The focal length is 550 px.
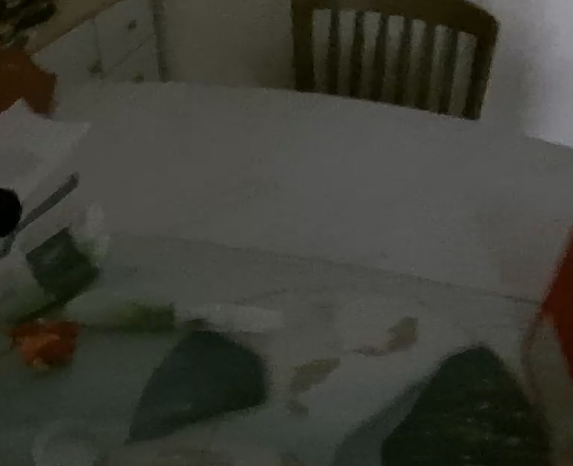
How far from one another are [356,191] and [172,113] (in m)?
0.246

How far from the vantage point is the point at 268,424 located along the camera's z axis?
29.5 centimetres

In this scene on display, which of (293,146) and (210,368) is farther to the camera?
(293,146)

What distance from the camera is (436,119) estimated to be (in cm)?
61.1

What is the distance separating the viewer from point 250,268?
15.79 inches

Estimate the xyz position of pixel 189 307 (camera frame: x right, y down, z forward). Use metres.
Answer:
(-0.062, 0.047, 0.345)

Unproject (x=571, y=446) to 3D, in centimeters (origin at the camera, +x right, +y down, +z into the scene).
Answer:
(15.8, 10.6, 25.4)

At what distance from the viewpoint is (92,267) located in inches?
15.30

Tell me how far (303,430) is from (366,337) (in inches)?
3.25

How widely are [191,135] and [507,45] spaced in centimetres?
91.8

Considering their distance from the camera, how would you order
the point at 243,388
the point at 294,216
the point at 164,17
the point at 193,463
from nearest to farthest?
the point at 193,463
the point at 243,388
the point at 294,216
the point at 164,17

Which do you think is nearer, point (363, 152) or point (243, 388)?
point (243, 388)

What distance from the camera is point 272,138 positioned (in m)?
0.560

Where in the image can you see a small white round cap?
[65, 447]

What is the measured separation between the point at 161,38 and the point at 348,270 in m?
1.115

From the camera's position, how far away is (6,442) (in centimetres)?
27.6

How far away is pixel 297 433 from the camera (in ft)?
0.955

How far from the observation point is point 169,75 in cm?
137.7
